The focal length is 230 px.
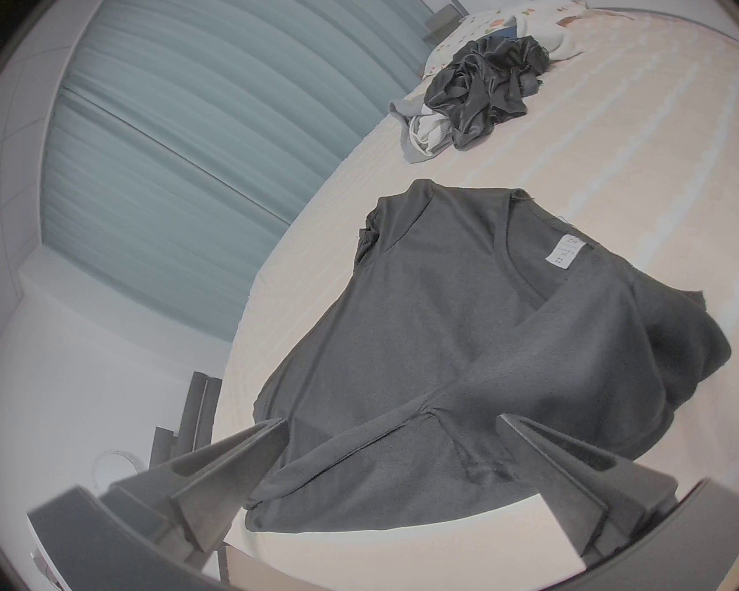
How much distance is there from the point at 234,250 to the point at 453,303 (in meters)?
1.934

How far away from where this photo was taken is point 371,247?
14.55 inches

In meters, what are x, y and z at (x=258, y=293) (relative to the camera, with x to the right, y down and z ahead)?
(-0.580, -0.015, 1.124)

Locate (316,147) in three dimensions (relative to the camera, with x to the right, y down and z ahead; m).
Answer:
(-0.355, -0.960, 1.323)

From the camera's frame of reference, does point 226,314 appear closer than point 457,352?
No

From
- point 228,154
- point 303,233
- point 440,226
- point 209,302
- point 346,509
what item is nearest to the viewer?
point 346,509

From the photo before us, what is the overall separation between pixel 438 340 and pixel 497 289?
0.069m

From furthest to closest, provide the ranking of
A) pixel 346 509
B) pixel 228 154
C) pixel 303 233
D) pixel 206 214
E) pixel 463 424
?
pixel 206 214, pixel 228 154, pixel 303 233, pixel 346 509, pixel 463 424

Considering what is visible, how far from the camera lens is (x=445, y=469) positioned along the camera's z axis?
0.444ft

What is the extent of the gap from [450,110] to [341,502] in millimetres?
560

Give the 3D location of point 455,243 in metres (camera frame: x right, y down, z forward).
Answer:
(0.093, -0.058, 0.235)

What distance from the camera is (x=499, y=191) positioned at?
216 millimetres

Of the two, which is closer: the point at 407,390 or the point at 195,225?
the point at 407,390

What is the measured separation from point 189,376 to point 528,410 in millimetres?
2679

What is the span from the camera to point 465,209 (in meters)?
0.238

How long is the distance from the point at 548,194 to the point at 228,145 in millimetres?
1741

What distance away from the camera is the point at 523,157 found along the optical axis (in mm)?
216

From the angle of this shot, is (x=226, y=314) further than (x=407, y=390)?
Yes

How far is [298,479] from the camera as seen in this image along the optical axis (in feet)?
0.813

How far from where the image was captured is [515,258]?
0.174 metres

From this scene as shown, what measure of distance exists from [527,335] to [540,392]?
4.1 cm

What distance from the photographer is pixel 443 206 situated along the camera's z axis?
272 mm

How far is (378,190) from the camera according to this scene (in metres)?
0.494
